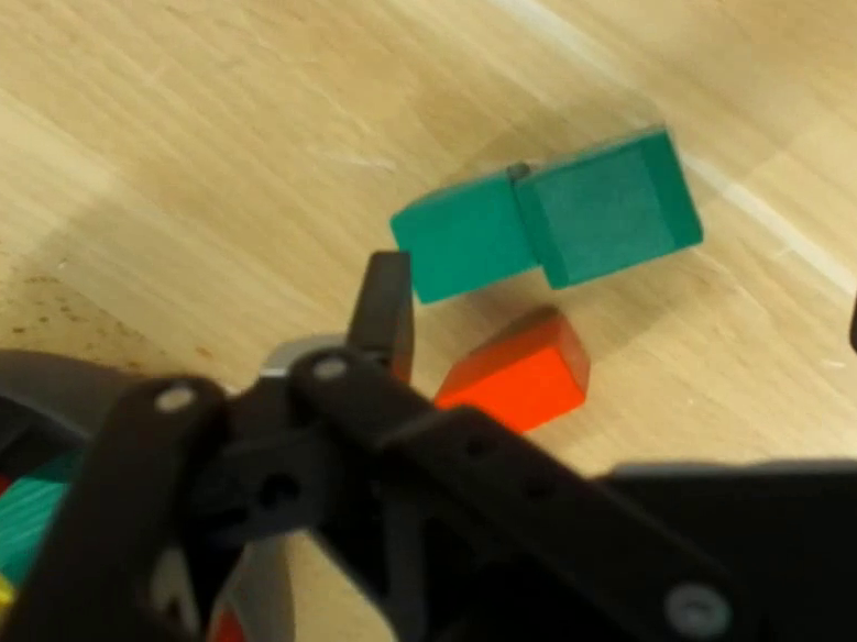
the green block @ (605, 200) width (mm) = 37
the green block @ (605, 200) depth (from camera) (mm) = 181
